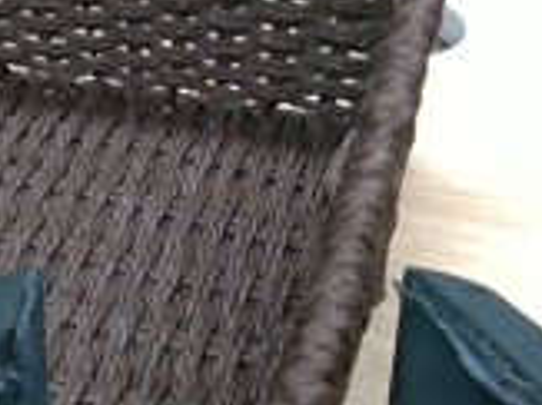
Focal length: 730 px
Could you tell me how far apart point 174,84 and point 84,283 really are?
around 3.7 in
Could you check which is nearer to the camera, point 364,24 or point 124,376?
point 124,376
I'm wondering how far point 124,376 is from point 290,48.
around 5.2 in
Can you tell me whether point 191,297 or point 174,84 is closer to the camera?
point 191,297
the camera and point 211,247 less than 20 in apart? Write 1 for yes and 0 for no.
1
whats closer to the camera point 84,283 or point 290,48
point 84,283
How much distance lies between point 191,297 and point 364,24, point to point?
around 4.3 in
